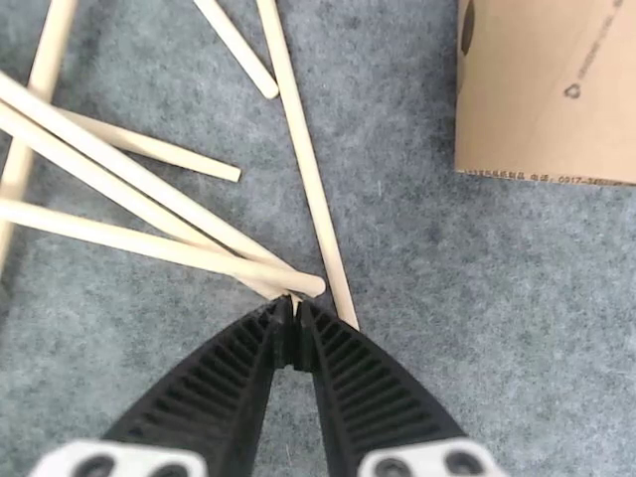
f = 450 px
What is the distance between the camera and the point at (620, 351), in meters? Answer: 0.181 m.
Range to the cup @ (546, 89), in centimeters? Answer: 11.1 cm.
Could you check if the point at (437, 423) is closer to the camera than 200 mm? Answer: Yep.
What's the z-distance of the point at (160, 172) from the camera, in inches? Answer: 5.5 in.
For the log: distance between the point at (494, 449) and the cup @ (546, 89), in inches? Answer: 5.1 in.
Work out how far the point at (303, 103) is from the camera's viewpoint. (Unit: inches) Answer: 5.9 in.
